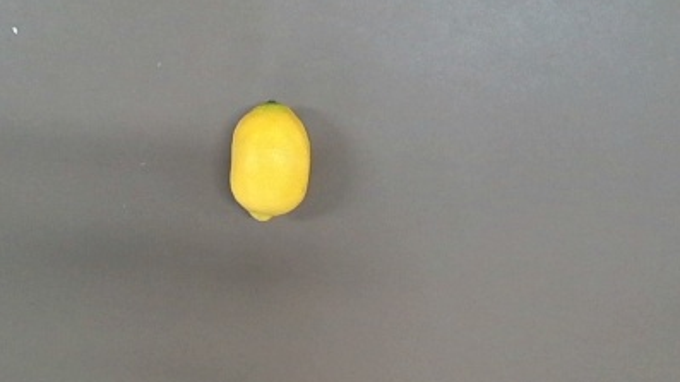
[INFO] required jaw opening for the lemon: 0.059 meters
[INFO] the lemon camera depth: 0.500 meters
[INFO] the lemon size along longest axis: 0.090 meters
